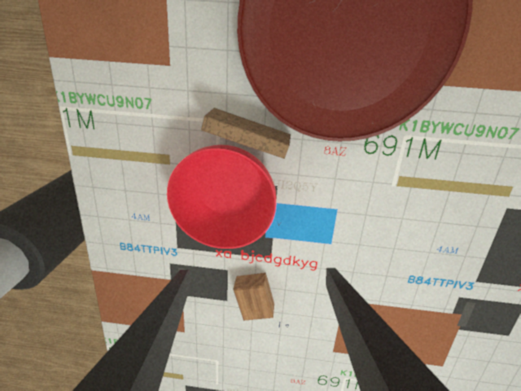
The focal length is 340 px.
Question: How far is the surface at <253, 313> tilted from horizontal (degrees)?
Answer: 0°

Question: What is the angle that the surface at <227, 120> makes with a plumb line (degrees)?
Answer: 1°

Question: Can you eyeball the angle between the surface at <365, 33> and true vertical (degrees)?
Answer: 90°

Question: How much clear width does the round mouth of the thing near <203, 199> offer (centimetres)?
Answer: 9.1 centimeters

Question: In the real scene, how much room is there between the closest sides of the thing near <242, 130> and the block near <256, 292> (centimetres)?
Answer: 14.1 centimeters

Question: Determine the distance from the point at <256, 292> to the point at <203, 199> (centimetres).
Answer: 10.9 centimeters

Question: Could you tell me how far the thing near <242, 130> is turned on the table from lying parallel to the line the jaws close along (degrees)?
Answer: 18°

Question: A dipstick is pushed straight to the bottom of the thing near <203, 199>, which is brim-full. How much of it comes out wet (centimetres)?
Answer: 3.5 centimeters

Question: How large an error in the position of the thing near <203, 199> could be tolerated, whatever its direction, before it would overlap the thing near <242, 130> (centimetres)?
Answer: 0.5 centimeters

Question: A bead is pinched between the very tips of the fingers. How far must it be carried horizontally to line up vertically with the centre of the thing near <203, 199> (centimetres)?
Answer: 5.3 centimeters

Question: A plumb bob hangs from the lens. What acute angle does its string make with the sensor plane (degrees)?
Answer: 64°

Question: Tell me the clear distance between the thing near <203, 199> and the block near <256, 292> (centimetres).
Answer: 6.2 centimeters

